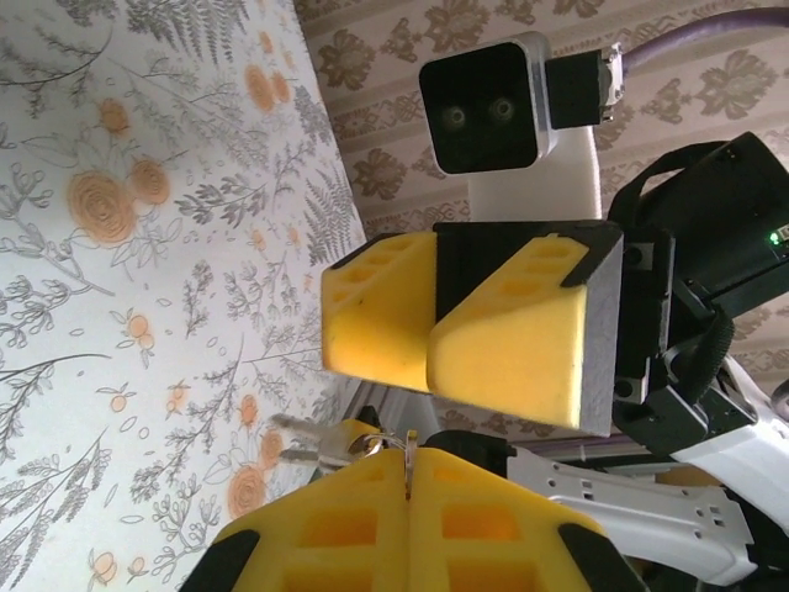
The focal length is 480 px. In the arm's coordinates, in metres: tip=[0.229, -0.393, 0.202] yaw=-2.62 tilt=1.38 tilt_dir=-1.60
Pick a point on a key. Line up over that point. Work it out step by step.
Key: pixel (408, 459)
Where the gripper would land: left of the image
Offset right in the image ~ -0.010 m (measured in the arm's xy plane; from this camera angle, the point appears right of the landing spot)
Offset up in the image ~ 0.001 m
Image right, in the arm's axes = (cos(yaw), sin(yaw)) = (cos(-2.62), sin(-2.62)) = (-0.867, -0.498)
Image up, in the arm's axes = (-sin(yaw), cos(yaw)) = (0.498, -0.867)
Move = offset right * image right + offset up * image up = -0.010 * (-0.867, -0.498) + 0.001 * (0.498, -0.867) = (0.009, 0.004) m
New position = tip + move = (0.229, -0.393) + (0.009, 0.004) = (0.238, -0.389) m
Distance to move = sqrt(0.009**2 + 0.004**2) = 0.010 m
Already lined up (within 0.02 m)? 0.010 < 0.02, so yes
